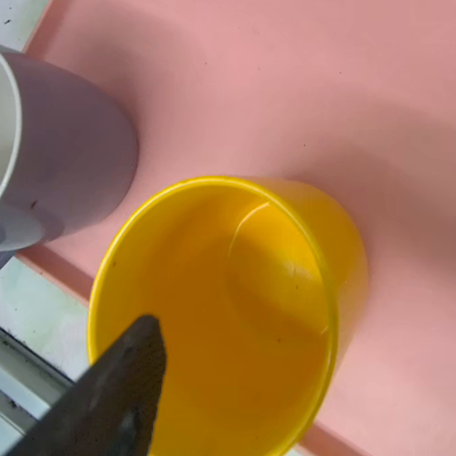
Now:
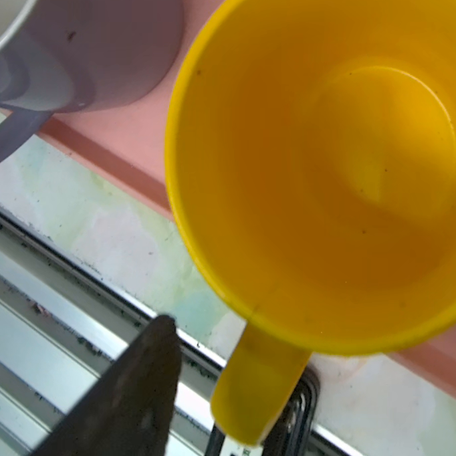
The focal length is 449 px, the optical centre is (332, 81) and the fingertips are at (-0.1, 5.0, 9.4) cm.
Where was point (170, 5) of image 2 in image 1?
[126, 136]
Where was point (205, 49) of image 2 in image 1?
[135, 223]
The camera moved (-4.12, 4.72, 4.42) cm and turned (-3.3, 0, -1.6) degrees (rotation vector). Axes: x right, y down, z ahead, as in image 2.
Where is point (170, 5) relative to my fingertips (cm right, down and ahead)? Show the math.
Match in image 1: (126, 136)
Lens distortion: small, but non-square pixels can throw off triangulation
Depth ≈ 20.3 cm
Right of the camera = (x - centre x) · depth / focal length = (170 - 332) · 20.3 / 449 = -7.3 cm
Down from the camera = (y - centre y) · depth / focal length = (5 - 81) · 20.3 / 449 = -3.4 cm
From the fingertips = (right, down, depth) - fingertips = (-7.3, -3.4, 20.3) - (-0.1, 5.0, 9.4) = (-7.2, -8.4, 10.9) cm
Between the fingers? no
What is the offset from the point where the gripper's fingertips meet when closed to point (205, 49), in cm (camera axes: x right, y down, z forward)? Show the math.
Match in image 1: (135, 223)
Lens distortion: small, but non-square pixels can throw off triangulation
Depth ≈ 10.4 cm
Right of the camera = (x - centre x) · depth / focal length = (205 - 332) · 10.4 / 449 = -2.9 cm
Down from the camera = (y - centre y) · depth / focal length = (49 - 81) · 10.4 / 449 = -0.7 cm
From the fingertips = (right, down, depth) - fingertips = (-2.9, -0.7, 10.4) - (-0.1, 5.0, 9.4) = (-2.8, -5.7, 1.0) cm
Between the fingers? no
